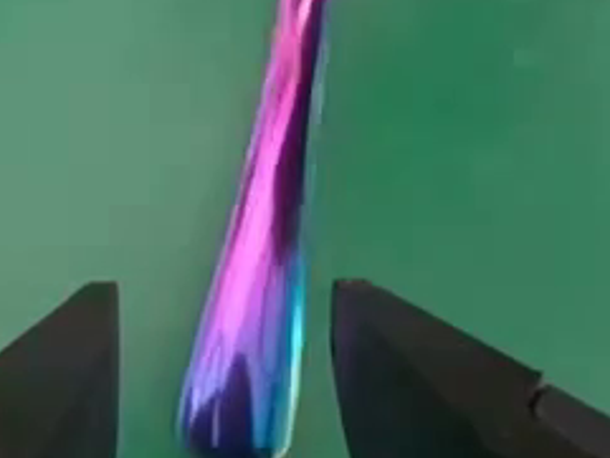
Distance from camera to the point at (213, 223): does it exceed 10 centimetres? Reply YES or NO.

YES.

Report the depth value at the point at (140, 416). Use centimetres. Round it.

Roughly 14 centimetres from the viewpoint.

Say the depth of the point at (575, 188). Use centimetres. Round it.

Looks like 17 centimetres.

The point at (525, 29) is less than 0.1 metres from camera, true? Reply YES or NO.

NO.

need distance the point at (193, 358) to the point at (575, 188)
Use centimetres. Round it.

8 centimetres or so.

